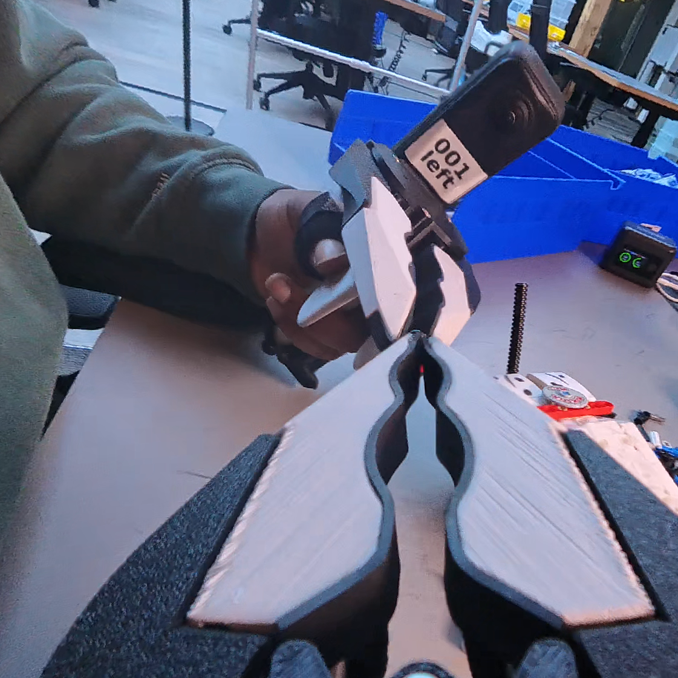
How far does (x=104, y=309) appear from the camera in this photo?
0.389m

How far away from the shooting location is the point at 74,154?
34.2cm

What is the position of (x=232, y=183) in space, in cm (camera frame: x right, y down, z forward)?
(-5.7, -8.9, 31.7)

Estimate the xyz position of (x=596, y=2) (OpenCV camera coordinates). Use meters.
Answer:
(2.453, -3.099, 4.516)

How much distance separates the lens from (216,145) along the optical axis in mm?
353

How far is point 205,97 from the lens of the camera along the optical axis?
3138 millimetres

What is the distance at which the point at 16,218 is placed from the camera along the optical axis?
300 millimetres

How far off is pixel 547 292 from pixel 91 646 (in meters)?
0.531

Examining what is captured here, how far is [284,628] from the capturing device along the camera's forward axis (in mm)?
61

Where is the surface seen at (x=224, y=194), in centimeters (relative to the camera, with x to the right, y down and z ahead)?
(-6.1, -8.1, 31.4)

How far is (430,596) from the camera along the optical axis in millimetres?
220

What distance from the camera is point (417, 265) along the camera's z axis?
0.227 m

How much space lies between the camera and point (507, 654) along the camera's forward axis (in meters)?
0.064
